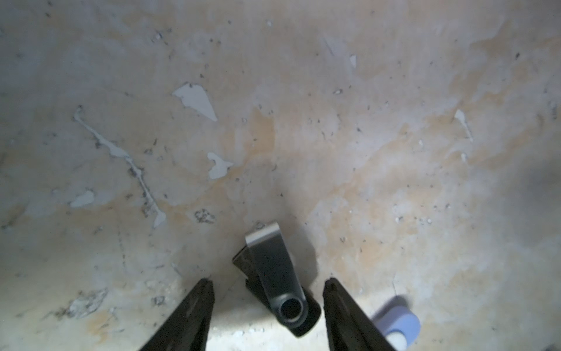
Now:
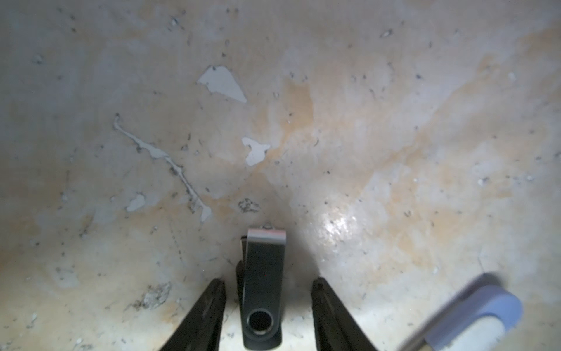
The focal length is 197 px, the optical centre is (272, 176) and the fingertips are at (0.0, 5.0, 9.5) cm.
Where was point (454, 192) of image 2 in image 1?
[378, 225]
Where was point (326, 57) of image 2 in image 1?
[290, 99]
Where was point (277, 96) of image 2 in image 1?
[245, 122]
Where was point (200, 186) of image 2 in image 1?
[158, 191]
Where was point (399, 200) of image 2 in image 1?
[337, 227]
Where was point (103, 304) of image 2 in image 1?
[15, 310]
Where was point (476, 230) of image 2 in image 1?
[392, 258]
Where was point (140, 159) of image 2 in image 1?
[97, 154]
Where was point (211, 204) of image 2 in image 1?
[167, 210]
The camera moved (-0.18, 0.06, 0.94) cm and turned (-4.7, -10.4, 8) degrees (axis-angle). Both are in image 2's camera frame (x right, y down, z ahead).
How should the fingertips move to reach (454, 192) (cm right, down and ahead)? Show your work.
Match in image 1: (378, 225)
Lens distortion: small
Without the rotation = (378, 225) rotated by (4.7, 10.4, -8) degrees = (433, 194)
Parallax in x = 433 - 454 = -21 px
Pixels from centre = 433 - 272 = 161 px
Depth = (focal length * move right - pixels from centre * move ahead) / parallax = (197 * (-0.18) - 161 * 0.94) / (-21) = (-35.46 - 151.34) / (-21) = -186.8 / (-21) = 8.9 cm
Right of the camera = (x - centre x) * depth / focal length = (454 - 272) * 8.9 / 197 = 8.2 cm
Down from the camera = (y - centre y) * depth / focal length = (192 - 176) * 8.9 / 197 = 0.7 cm
Offset = (right, down, depth) - fingertips = (8.2, 0.7, 8.9) - (0.0, 5.0, 9.5) = (8.2, -4.3, -0.6) cm
Is that point where the fingertips would close? no
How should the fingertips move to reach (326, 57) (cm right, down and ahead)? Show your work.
Match in image 1: (290, 99)
Lens distortion: small, but non-square pixels can throw off triangulation
Estimated depth: about 7.9 cm
Right of the camera: about 2.2 cm
Down from the camera: about -4.4 cm
Offset = (right, down, depth) - fingertips = (2.2, -4.4, 7.9) - (0.0, 5.0, 9.5) = (2.2, -9.4, -1.6) cm
Is that point where the fingertips would close? no
